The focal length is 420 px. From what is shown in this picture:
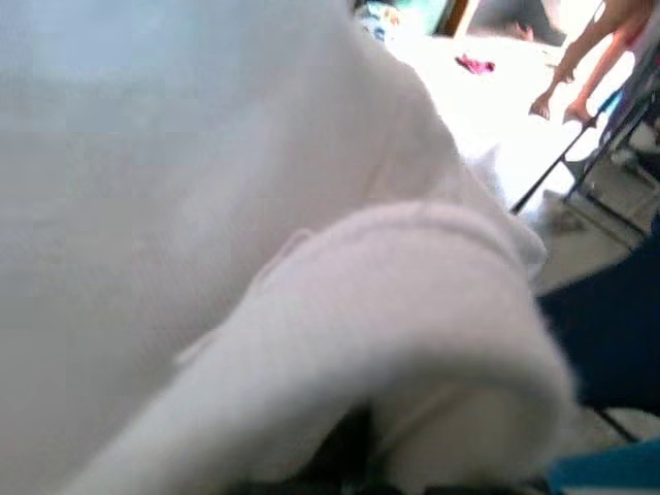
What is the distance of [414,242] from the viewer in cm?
6.8

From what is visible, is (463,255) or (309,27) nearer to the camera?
(463,255)

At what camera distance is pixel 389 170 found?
0.324 feet

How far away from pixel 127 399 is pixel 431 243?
0.056 metres

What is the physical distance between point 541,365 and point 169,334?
0.191 feet

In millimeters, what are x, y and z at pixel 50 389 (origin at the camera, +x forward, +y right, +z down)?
(69, -46, 24)

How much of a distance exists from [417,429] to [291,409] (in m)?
0.023

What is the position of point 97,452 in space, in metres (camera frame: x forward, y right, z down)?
(0.065, -0.036, 0.033)

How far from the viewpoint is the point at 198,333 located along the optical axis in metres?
0.073

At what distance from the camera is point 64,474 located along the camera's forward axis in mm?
65

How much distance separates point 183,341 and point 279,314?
23mm

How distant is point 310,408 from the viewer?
0.052 metres

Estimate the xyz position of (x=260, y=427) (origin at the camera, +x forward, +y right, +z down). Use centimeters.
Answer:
(5.1, -0.8, 2.2)

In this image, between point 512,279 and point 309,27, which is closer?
point 512,279

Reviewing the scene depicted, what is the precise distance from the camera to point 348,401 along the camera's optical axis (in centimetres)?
5.4

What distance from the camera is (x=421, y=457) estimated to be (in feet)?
0.203

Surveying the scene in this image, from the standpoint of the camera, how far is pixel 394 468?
2.54 inches

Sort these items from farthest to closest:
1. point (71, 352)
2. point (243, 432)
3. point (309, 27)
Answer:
point (309, 27) > point (71, 352) > point (243, 432)

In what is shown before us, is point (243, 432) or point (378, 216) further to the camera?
point (378, 216)

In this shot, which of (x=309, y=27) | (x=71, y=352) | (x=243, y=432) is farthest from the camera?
(x=309, y=27)

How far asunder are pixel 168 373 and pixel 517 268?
61 mm

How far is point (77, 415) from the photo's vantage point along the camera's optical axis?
6.8 cm
